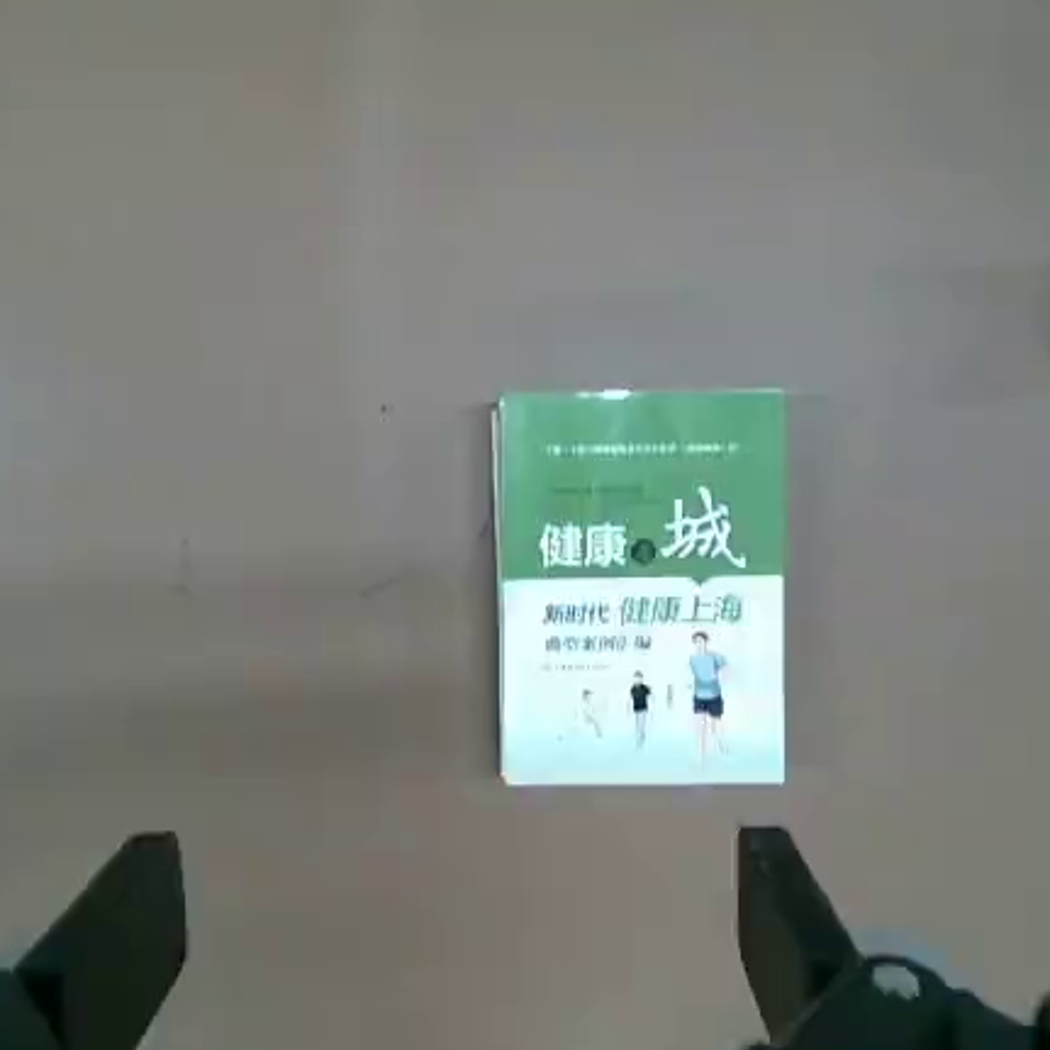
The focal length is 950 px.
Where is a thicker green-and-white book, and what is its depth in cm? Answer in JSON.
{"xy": [639, 585], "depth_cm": 57.7}
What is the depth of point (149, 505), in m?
0.609
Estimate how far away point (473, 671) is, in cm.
61.7
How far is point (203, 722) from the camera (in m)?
0.615
